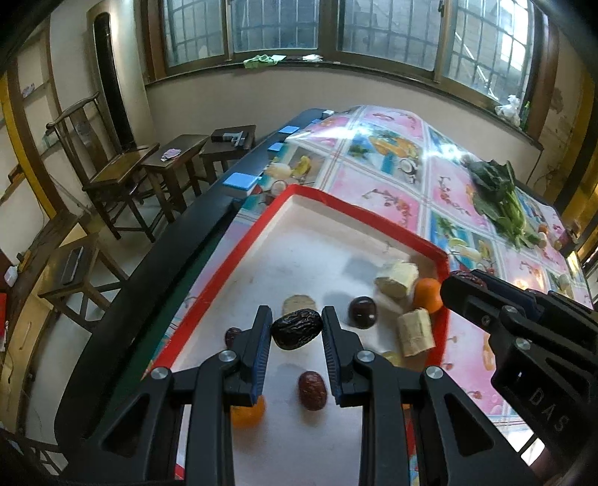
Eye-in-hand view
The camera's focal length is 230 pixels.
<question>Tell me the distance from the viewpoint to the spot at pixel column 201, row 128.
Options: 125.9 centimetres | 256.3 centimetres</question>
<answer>125.9 centimetres</answer>
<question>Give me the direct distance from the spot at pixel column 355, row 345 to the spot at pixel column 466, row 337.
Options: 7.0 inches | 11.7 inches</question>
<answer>7.0 inches</answer>
